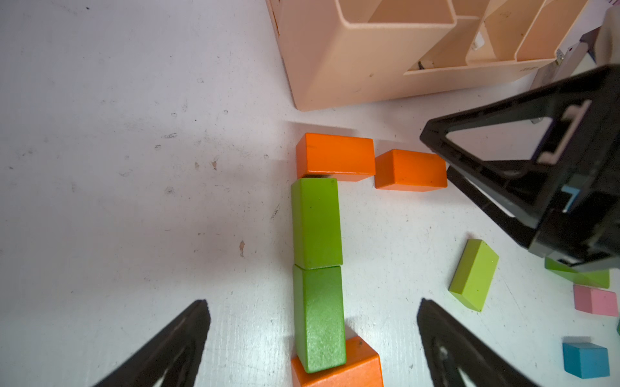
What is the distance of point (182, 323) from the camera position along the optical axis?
7.8 centimetres

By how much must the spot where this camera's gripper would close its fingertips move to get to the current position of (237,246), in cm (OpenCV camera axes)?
(-5.5, -1.1, 6.7)

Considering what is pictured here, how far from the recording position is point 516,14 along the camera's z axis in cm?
22.4

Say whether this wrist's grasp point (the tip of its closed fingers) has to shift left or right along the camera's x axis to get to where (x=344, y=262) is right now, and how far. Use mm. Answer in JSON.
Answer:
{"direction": "right", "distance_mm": 29}

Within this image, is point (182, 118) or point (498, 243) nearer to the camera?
point (182, 118)

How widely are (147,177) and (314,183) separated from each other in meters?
0.12

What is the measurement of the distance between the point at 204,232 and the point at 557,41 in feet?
1.40

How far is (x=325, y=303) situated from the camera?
148 millimetres

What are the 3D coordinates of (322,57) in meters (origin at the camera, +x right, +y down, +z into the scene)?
(0.007, -0.074, 0.129)

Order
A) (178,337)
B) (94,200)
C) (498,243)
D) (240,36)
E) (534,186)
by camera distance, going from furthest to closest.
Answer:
(498,243)
(240,36)
(94,200)
(534,186)
(178,337)

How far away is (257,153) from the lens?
0.581 ft

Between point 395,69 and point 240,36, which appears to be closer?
point 395,69

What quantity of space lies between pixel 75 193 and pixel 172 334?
0.423 ft

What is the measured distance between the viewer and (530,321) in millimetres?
250

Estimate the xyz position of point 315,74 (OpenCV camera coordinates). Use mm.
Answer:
(4, -71, 142)

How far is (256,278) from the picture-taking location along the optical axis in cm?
16.3

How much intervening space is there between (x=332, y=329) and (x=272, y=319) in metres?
0.05

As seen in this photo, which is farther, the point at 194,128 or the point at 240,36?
the point at 240,36

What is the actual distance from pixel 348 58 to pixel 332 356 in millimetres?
179

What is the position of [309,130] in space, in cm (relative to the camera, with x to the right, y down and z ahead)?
(-0.1, -5.1, 19.5)

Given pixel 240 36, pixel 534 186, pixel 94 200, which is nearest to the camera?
pixel 534 186

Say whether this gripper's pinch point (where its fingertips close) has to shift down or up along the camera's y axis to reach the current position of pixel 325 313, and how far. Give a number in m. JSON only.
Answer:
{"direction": "down", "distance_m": 0.028}

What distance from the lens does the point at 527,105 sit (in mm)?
112

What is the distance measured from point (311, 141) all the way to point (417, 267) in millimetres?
155

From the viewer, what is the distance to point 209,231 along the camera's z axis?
15.8 cm

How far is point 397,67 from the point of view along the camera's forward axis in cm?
16.0

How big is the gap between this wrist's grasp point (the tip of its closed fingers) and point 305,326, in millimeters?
59
